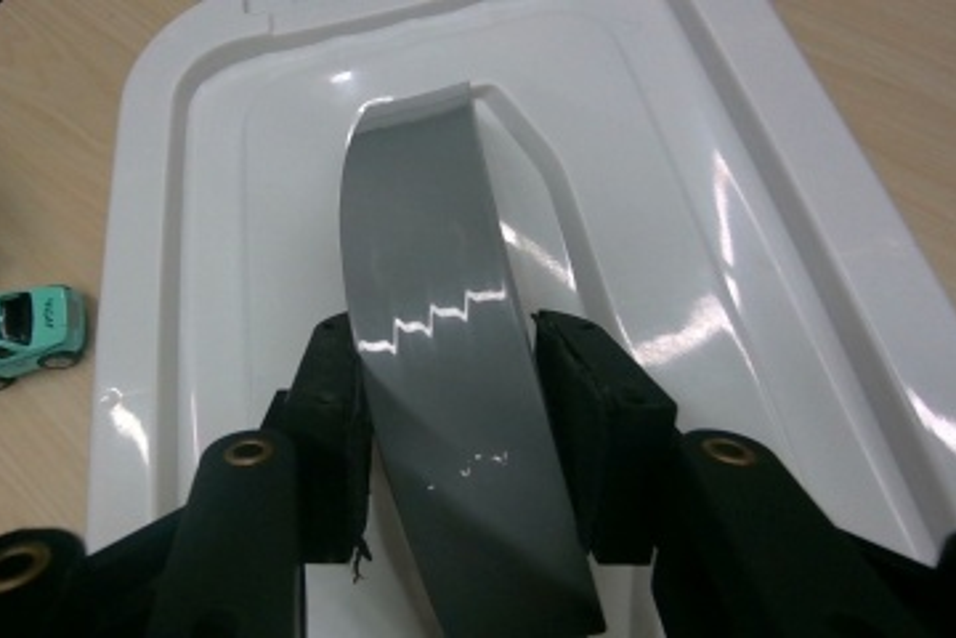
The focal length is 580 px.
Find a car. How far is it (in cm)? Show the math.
Pixel: (14, 330)
Endpoints: (8, 294), (21, 373)
Size in the image = √((21 − 8)² + (373 − 294)²) = 80 px
Physical size ≈ 3.7 cm
Depth = focal length × physical size / size in the image = 580 × 3.7 / 80 = 26.8 cm
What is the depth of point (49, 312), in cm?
26.6
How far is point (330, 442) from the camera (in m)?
0.075
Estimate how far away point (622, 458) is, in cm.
7.7
